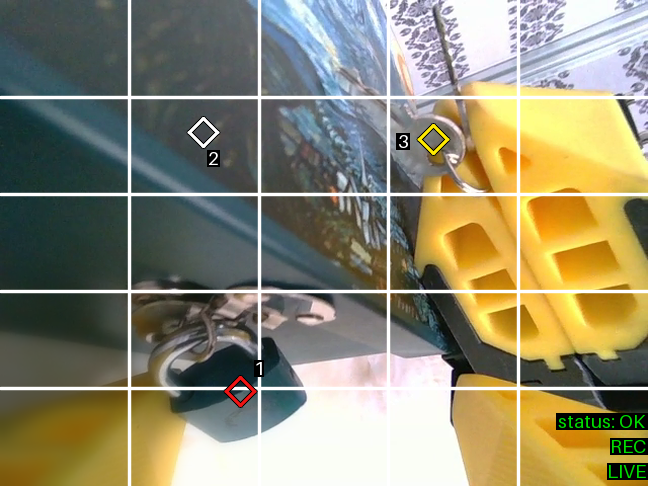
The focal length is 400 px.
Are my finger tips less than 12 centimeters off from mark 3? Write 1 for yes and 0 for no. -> 1
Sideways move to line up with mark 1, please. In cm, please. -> 1.4 left
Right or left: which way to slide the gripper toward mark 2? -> left
